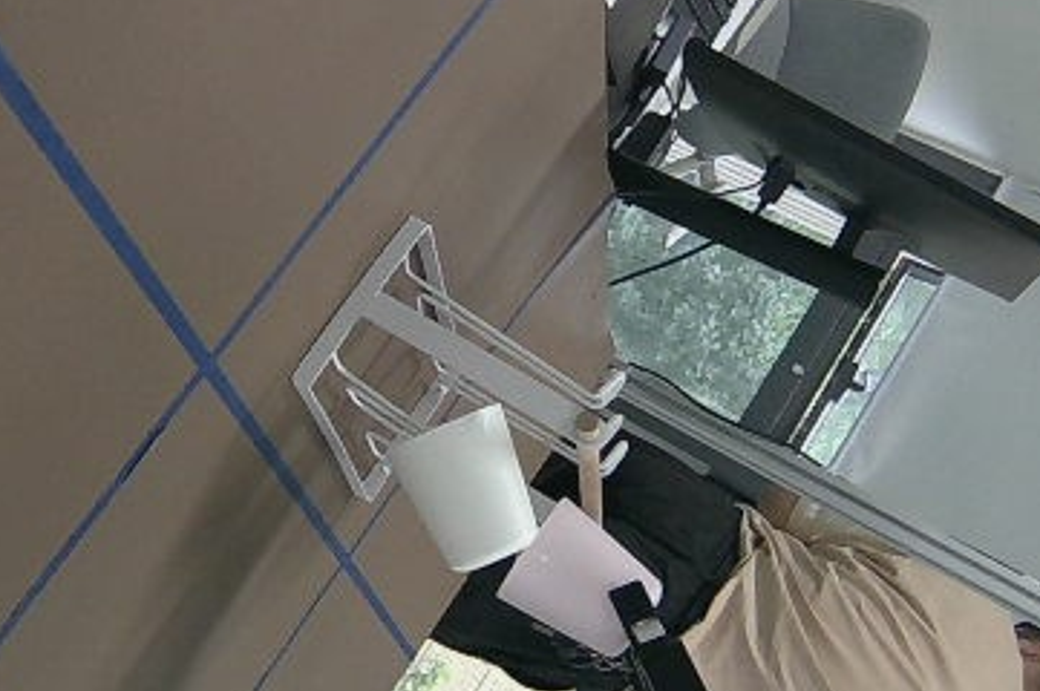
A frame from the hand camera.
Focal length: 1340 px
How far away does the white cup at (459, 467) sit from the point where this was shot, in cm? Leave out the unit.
76.9
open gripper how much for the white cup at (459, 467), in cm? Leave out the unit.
6.4
